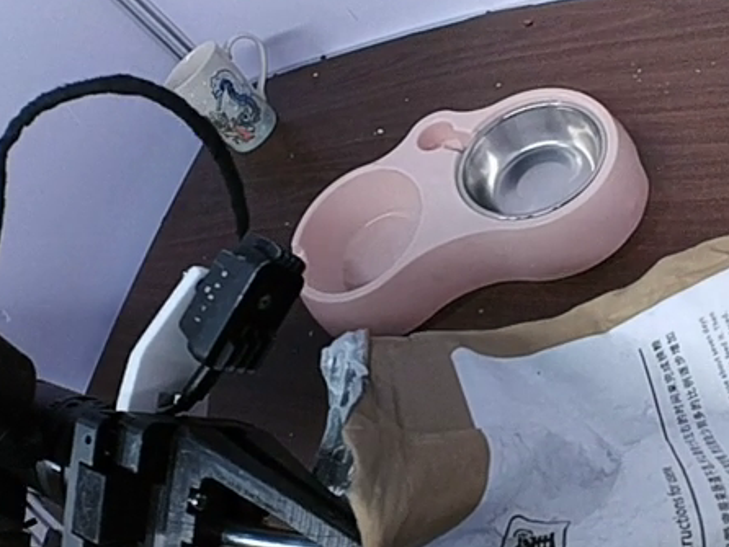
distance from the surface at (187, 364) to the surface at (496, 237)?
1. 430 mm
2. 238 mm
2.
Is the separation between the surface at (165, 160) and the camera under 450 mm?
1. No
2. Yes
1.
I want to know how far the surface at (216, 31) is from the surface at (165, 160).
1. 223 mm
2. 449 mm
1.
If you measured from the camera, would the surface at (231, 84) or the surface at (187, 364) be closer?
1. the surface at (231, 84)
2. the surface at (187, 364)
2.
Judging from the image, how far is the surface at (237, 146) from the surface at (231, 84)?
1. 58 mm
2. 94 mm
2.
